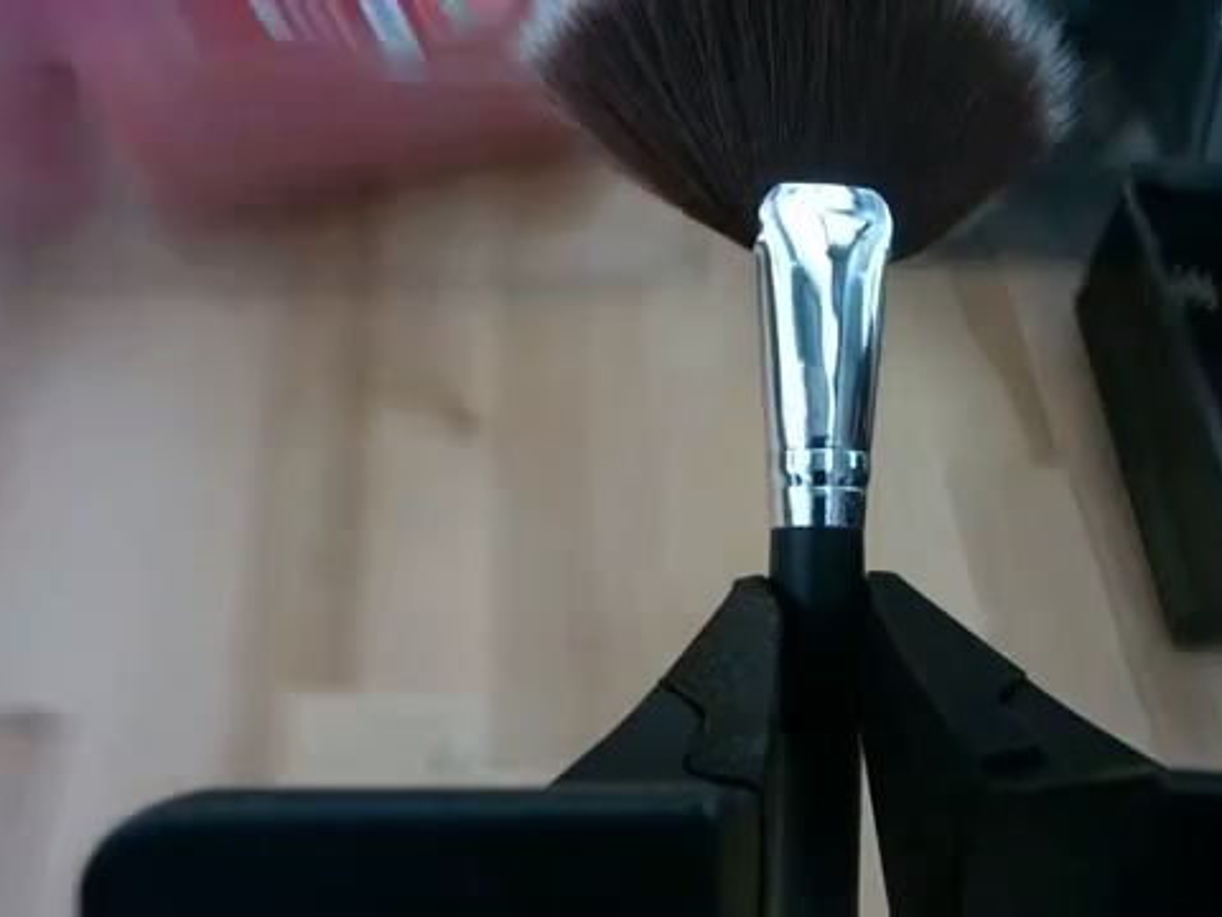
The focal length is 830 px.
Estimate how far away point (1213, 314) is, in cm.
30.1
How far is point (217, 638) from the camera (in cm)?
18.5
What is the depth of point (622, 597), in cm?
21.0
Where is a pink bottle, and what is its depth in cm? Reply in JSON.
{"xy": [273, 103], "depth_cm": 21.0}
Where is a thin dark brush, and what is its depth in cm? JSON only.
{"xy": [902, 98], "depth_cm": 10.2}
